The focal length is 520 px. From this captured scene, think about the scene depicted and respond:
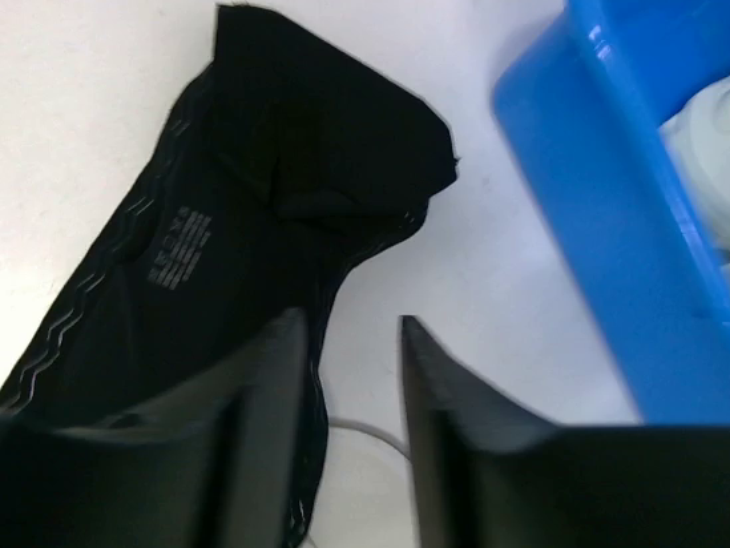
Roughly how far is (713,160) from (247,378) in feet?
1.419

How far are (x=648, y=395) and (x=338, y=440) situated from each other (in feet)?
0.720

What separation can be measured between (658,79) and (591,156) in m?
0.189

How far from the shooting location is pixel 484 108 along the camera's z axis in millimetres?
356

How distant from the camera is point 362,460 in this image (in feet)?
1.014

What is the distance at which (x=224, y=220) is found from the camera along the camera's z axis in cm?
26.7

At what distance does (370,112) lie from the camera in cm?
29.1

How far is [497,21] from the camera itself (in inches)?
14.37

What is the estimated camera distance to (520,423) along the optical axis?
0.074 meters

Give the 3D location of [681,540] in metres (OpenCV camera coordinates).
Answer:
(0.018, 0.015, 0.029)

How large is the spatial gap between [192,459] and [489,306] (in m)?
0.303

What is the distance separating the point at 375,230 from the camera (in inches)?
11.38

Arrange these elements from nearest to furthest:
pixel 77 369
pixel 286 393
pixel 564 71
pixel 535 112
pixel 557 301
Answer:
pixel 286 393 → pixel 77 369 → pixel 564 71 → pixel 535 112 → pixel 557 301

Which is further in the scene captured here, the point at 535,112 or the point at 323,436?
the point at 535,112

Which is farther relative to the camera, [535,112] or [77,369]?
[535,112]

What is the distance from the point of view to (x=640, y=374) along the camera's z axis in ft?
1.161

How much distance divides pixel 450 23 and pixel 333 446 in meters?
0.286

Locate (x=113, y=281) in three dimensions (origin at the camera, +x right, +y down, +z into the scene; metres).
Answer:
(-0.124, 0.004, 0.256)

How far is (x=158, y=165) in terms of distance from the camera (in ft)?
0.891

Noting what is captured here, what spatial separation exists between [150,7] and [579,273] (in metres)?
0.315

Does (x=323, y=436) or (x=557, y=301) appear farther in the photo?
(x=557, y=301)

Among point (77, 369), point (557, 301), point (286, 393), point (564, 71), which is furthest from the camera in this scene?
point (557, 301)

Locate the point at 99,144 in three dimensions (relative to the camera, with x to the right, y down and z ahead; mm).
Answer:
(-139, -68, 269)
